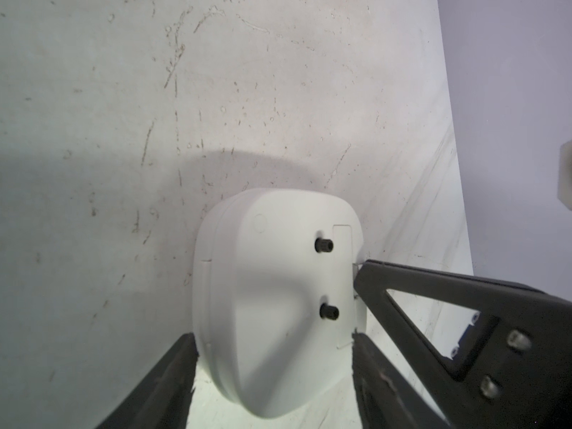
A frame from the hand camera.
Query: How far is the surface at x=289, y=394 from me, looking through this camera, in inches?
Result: 4.0 inches
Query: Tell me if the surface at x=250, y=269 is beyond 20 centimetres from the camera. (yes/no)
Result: no
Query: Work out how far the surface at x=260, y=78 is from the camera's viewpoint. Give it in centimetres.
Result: 15.0 centimetres
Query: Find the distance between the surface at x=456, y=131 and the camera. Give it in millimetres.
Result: 474 millimetres
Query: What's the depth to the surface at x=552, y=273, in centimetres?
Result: 42.6 centimetres
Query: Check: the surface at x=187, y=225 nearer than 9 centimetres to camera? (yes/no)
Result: no
